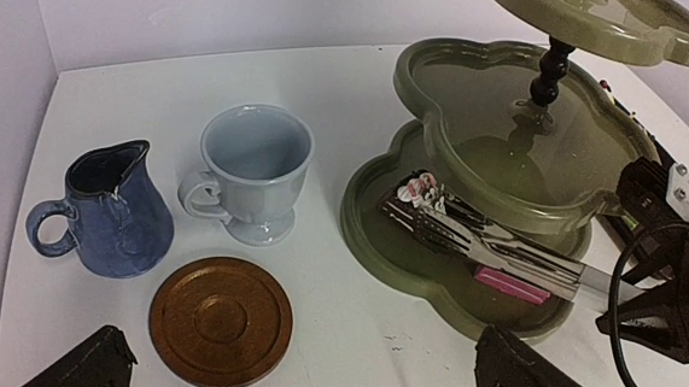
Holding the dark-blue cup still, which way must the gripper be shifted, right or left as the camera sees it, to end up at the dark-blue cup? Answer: Left.
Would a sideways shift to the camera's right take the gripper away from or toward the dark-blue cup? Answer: Away from.
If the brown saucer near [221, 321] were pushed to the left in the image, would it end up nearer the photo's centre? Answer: No.
